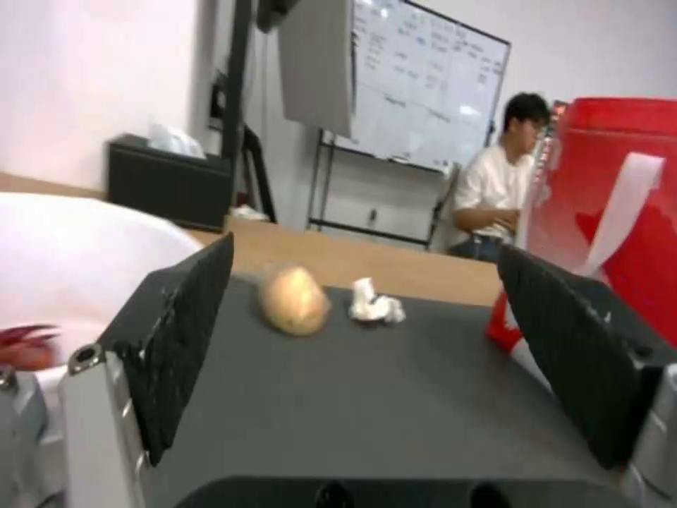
What's the range from the camera to the bowl seen at (78, 248)?
Answer:
That's 30.5 centimetres.
Tell me the distance from the camera to pixel (261, 304).
Answer:
I'd estimate 40.6 centimetres.
I want to know how far pixel (491, 51) is from the camera.
Answer:
It's 309.0 centimetres away.
